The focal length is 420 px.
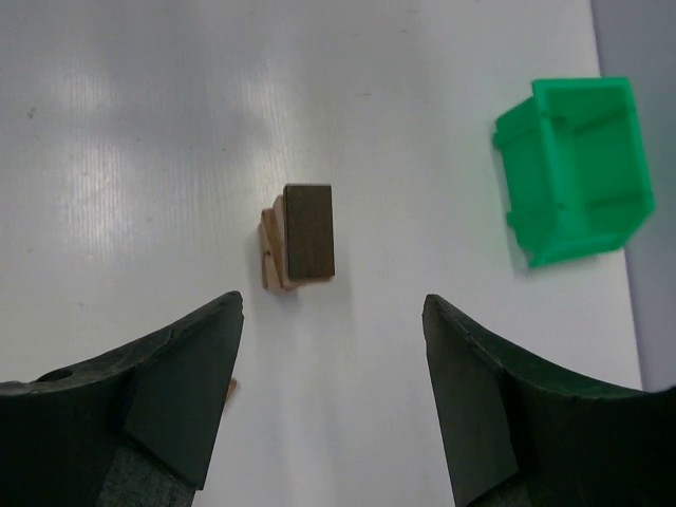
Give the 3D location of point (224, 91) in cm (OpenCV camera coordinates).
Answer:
(-11.5, -15.0, 38.8)

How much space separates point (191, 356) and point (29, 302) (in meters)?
0.318

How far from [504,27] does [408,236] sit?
0.280m

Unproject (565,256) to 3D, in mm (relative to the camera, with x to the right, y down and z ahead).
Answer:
(233, 5, 439)

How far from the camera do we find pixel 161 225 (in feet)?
1.195

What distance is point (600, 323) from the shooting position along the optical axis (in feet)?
1.594

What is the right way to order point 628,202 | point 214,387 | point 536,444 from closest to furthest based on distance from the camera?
1. point 536,444
2. point 214,387
3. point 628,202

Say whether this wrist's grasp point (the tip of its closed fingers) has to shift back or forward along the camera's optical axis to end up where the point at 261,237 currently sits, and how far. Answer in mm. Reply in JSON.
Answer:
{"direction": "forward", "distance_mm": 225}

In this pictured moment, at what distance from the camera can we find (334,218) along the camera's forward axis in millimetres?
408

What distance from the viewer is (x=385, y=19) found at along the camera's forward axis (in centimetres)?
44.1

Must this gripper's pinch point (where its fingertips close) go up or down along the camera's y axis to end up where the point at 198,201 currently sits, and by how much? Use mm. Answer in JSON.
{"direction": "up", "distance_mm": 64}

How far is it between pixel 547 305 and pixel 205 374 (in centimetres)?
44.5

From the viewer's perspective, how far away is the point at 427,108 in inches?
17.56

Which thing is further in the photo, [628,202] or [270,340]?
[628,202]

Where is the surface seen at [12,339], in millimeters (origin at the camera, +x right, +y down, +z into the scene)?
(-266, 70, 327)

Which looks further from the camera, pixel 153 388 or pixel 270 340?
pixel 270 340

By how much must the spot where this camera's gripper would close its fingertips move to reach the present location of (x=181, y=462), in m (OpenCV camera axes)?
(-0.033, 0.031, -0.053)

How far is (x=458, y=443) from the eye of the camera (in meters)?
0.101

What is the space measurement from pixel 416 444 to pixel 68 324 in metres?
0.335

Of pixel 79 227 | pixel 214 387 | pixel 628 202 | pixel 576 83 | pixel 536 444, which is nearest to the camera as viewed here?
pixel 536 444

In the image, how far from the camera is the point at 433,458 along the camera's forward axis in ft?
1.364

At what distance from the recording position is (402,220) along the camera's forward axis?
428 mm

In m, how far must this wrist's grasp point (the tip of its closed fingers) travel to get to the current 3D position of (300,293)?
0.248

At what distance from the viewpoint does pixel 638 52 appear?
1.539ft

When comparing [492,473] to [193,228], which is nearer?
[492,473]

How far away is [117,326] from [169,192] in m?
0.123

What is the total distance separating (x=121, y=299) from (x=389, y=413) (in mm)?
267
